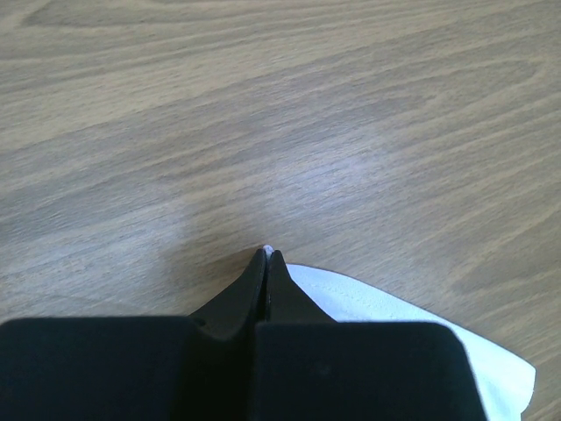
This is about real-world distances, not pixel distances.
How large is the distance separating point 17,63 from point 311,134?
12.0cm

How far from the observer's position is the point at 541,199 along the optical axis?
181mm

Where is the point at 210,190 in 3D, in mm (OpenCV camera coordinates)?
(-31, -10, 147)

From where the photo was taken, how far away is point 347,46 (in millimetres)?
157

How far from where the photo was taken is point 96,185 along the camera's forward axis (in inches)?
5.45

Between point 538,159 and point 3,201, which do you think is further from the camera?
point 538,159

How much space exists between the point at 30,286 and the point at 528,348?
24.1cm

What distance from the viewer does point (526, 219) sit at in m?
0.18

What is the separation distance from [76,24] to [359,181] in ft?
0.44

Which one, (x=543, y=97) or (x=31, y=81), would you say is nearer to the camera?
(x=31, y=81)

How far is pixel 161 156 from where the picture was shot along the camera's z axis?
0.469 ft

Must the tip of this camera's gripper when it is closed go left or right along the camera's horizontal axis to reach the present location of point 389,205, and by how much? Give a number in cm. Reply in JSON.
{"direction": "right", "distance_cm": 5.7}

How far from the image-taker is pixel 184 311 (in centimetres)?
14.7

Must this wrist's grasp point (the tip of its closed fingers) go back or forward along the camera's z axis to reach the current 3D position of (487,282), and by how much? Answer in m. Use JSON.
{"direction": "forward", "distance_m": 0.027}

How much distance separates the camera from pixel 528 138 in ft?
0.58

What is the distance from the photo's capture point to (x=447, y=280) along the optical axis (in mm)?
171

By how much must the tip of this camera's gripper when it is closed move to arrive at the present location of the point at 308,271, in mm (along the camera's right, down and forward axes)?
(18, 7, 7)

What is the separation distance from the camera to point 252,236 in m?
0.15

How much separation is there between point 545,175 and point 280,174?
0.14 meters

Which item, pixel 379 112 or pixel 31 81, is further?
pixel 379 112

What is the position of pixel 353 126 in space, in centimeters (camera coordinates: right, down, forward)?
(3.3, -4.1, 15.9)

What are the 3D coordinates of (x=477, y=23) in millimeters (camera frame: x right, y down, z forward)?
(97, -95, 169)

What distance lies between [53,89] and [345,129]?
12.2 centimetres

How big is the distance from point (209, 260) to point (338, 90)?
96 mm

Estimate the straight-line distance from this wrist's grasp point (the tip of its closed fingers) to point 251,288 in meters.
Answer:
0.05
